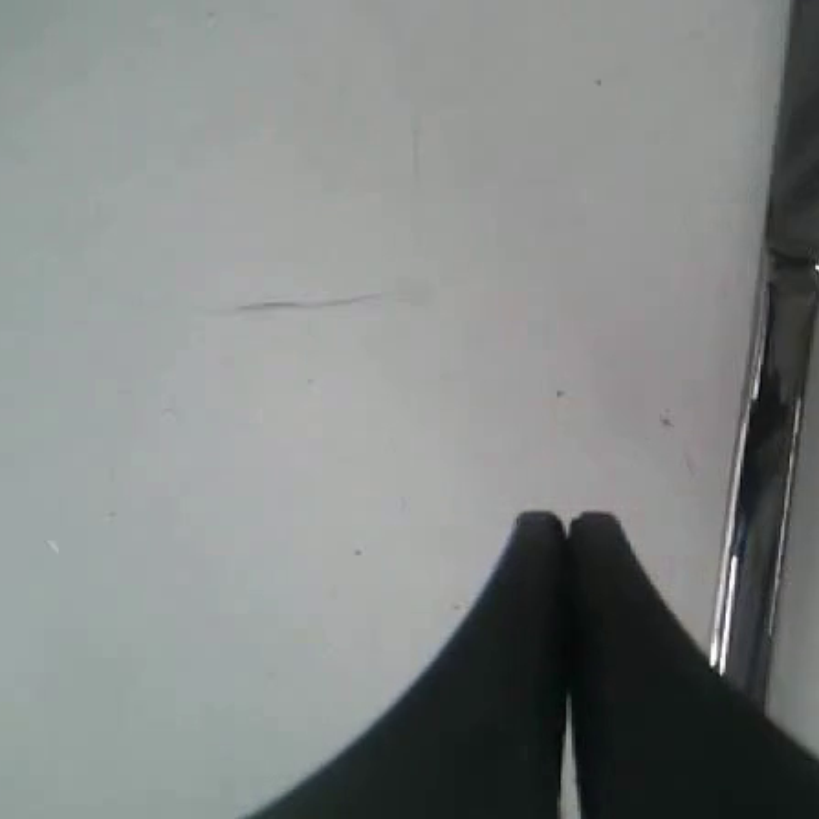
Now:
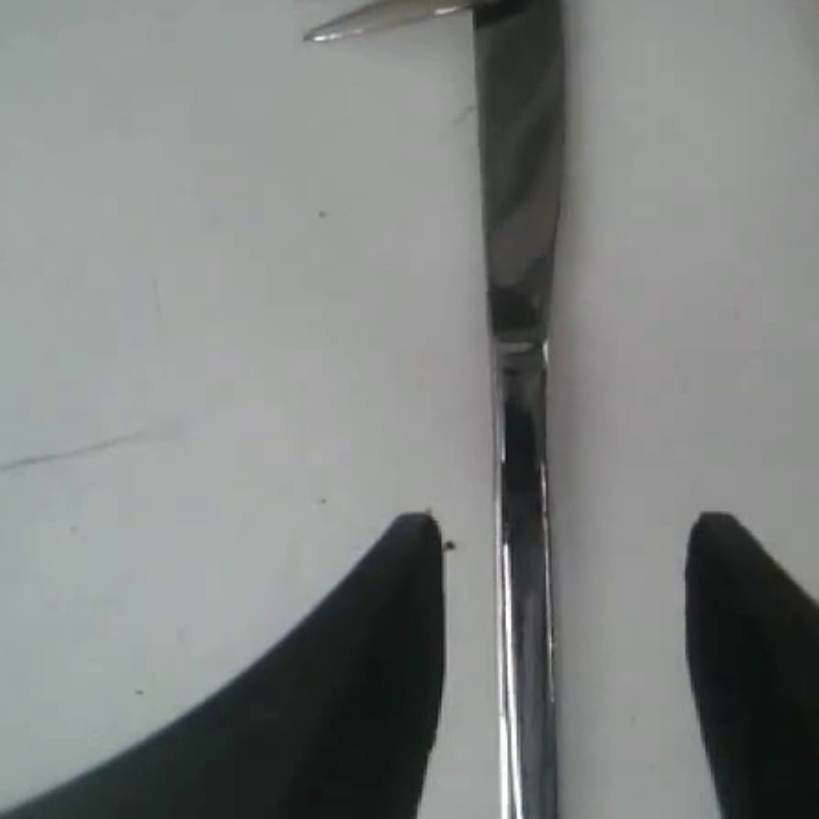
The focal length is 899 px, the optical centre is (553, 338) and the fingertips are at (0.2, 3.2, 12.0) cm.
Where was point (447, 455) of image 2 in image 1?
[696, 371]
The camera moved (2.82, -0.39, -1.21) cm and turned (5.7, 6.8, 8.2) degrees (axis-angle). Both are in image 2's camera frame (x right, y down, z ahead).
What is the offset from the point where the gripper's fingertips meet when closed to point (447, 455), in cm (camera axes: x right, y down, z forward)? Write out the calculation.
Same point in image 1: (696, 371)
Lens distortion: small
Corrected for the turn = (696, 371) rotated by (-5.7, -6.8, -8.2) degrees = (599, 447)
Parallax in x = 599 − 447 = 152 px
Pixels from centre = 599 − 553 = 46 px
Depth = (focal length × move right − pixels from centre × move ahead) / parallax = (899 × 2.82 − 46 × (-1.21)) / 152 = (2535.18 − (-55.66)) / 152 = 2590.84 / 152 = 17.0 cm
Right of the camera = (x − centre x) × depth / focal length = (447 − 553) × 17.0 / 899 = -2.0 cm
Down from the camera = (y − centre y) × depth / focal length = (455 − 338) × 17.0 / 899 = 2.2 cm
From the fingertips = (right, down, depth) − fingertips = (-2.0, 2.2, 17.0) − (0.2, 3.2, 12.0) = (-2.2, -1.0, 5.0) cm
Would the fingertips close on that exact spot? no
